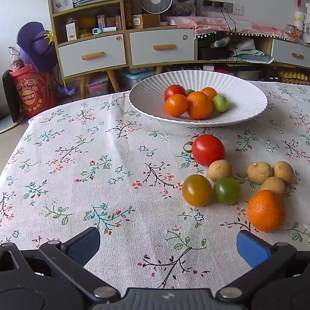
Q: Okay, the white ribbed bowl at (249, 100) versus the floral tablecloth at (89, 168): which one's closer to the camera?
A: The nearer one is the floral tablecloth.
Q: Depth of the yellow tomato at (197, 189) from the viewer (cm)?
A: The depth is 18.6 cm.
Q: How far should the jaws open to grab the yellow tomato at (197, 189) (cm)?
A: 2.7 cm wide.
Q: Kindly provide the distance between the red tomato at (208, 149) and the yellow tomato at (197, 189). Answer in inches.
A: Around 2.1 in.
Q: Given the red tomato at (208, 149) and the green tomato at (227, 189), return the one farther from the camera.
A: Farther: the red tomato
